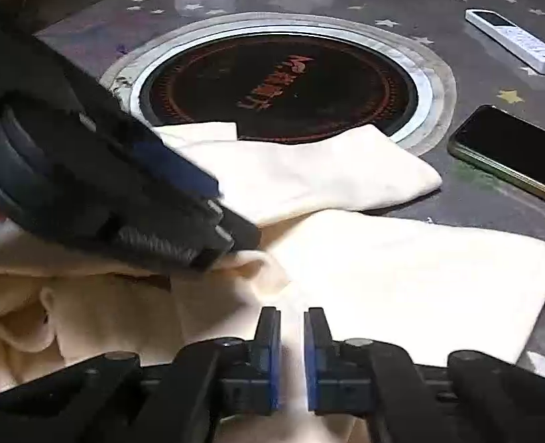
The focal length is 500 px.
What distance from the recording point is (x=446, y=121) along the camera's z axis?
366 mm

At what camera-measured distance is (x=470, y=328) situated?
194 mm

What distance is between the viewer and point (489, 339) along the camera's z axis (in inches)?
7.42

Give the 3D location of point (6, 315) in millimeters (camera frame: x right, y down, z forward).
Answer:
(-113, 41, 188)

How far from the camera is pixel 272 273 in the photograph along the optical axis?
8.19 inches

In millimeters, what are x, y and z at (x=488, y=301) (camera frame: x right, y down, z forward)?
(92, 35, 198)

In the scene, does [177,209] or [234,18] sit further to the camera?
[234,18]

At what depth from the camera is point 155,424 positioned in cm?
6.7

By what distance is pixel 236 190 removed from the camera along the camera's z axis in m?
0.27

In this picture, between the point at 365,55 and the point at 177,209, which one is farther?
the point at 365,55

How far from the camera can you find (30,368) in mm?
189

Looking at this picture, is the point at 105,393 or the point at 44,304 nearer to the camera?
the point at 105,393

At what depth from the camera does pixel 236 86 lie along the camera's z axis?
416 mm

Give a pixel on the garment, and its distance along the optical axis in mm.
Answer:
(409, 271), 217 mm

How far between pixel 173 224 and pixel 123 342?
7.8cm

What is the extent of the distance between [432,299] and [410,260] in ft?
0.07

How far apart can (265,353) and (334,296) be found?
116 mm

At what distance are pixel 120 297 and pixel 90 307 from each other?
0.01m
